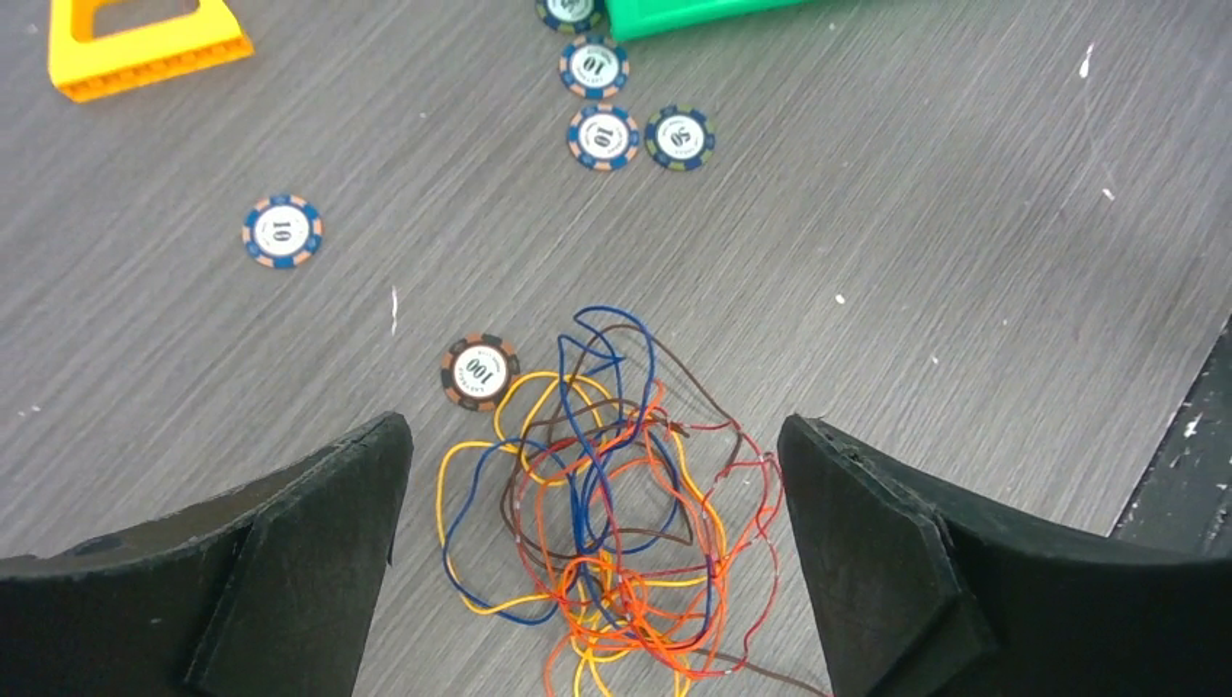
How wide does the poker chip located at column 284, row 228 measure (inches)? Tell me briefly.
The poker chip located at column 284, row 228: about 1.6 in.
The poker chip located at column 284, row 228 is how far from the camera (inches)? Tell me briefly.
13.0 in or so.
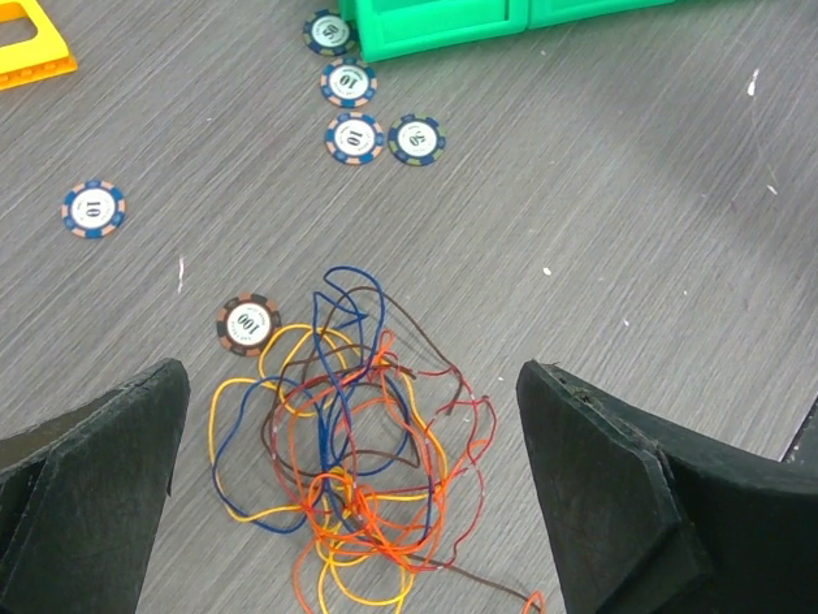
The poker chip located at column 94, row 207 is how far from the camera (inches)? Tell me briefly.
14.4 in or so.
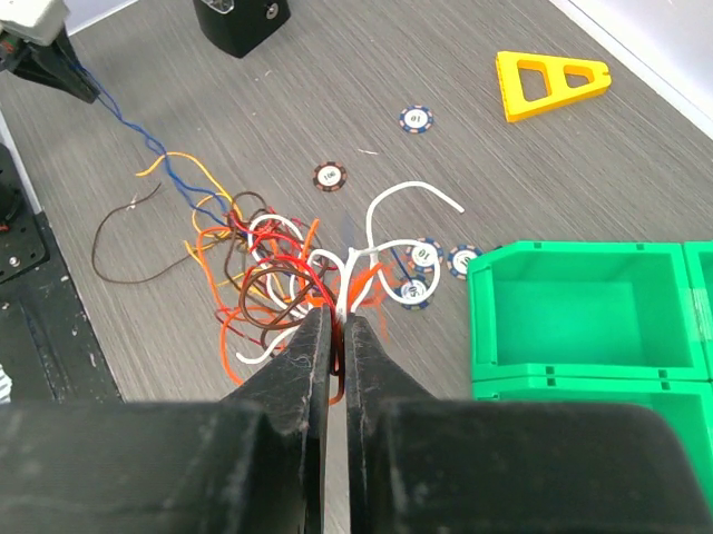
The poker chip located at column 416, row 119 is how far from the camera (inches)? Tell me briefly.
23.2 in or so.
